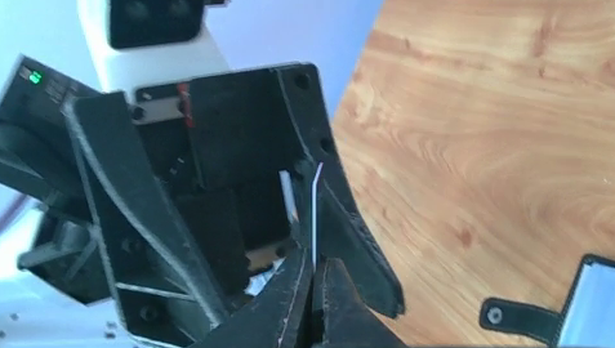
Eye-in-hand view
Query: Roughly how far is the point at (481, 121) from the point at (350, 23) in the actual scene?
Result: 34.9 cm
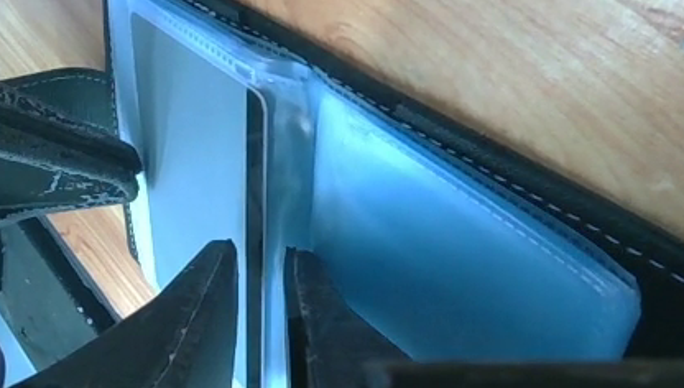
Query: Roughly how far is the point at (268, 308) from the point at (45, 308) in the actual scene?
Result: 23.6 cm
